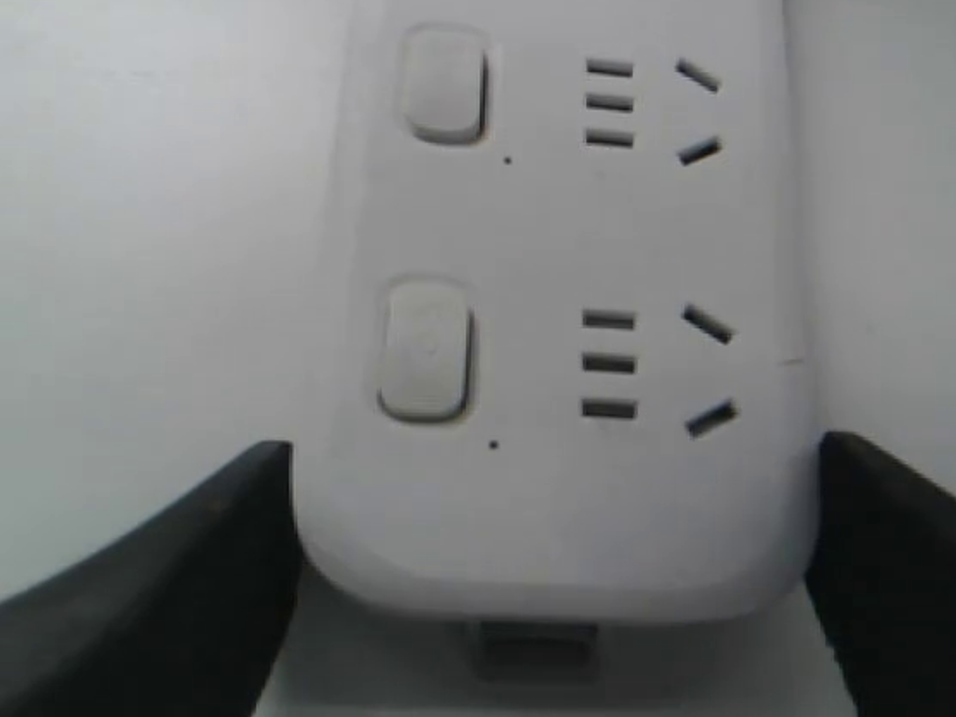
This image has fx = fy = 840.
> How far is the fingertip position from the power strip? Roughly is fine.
0.04 metres
